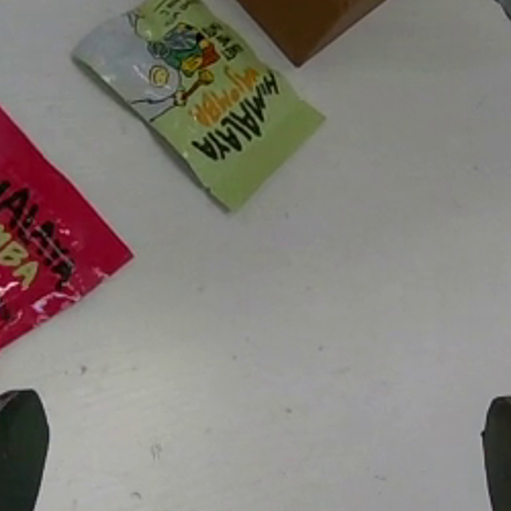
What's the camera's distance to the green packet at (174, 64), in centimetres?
Its depth is about 38.4 centimetres.

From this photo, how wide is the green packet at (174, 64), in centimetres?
Close to 10.4 centimetres.

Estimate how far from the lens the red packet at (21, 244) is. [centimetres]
It's roughly 32.5 centimetres from the lens.

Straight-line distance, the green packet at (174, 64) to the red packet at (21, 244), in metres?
Looks like 0.122 metres.

